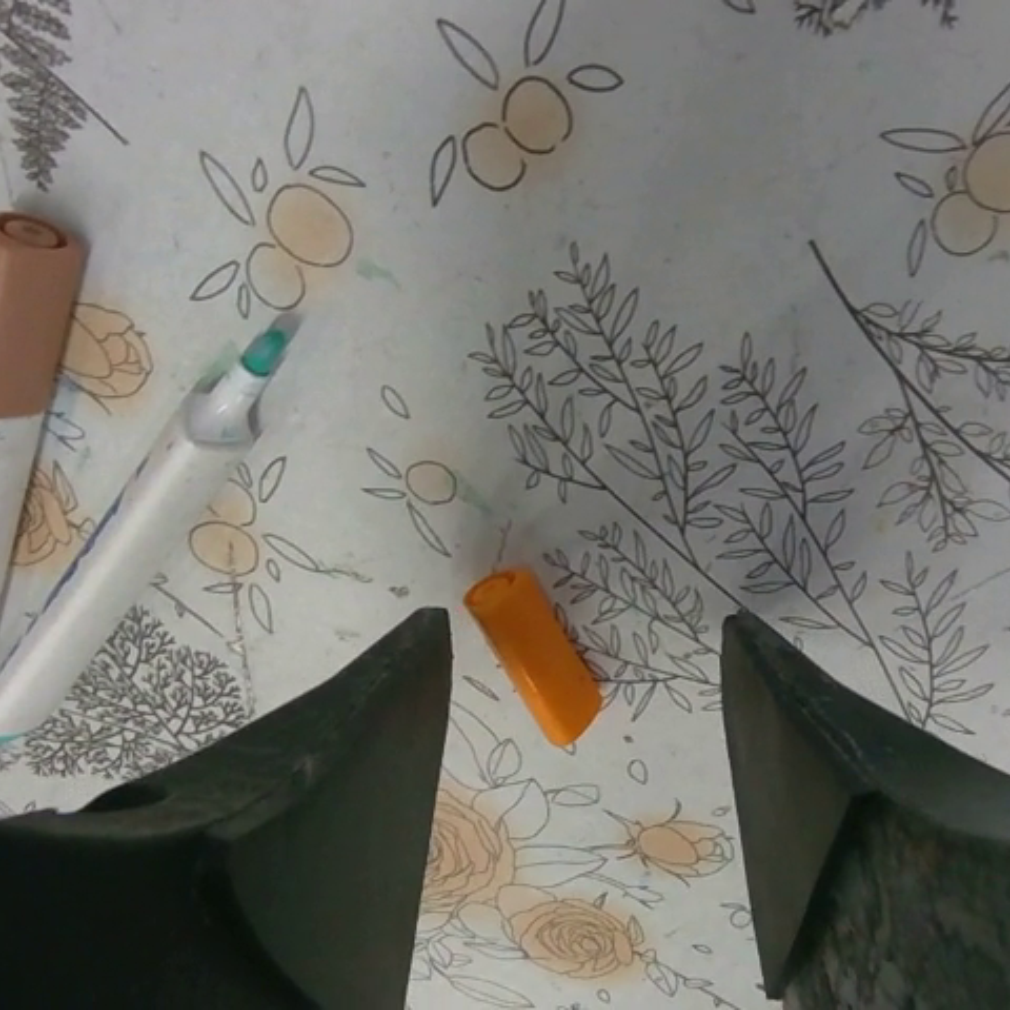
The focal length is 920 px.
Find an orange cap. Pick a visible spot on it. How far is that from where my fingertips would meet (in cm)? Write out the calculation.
Where the fingertips would meet: at (583, 622), depth: about 14.9 cm
Orange cap: at (531, 655), depth: about 15.4 cm
Forward = object depth - fingertip depth = 15.4 - 14.9 = 0.5 cm
Right of the fingertips: about -0.9 cm
Down from the fingertips: about 0.6 cm
Straight-line distance = sqrt(forward^2 + right^2 + down^2) = sqrt(0.5^2 + (-0.9)^2 + 0.6^2) = 1.2 cm
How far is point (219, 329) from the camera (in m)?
0.14
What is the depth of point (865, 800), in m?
0.07
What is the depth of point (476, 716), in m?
0.17
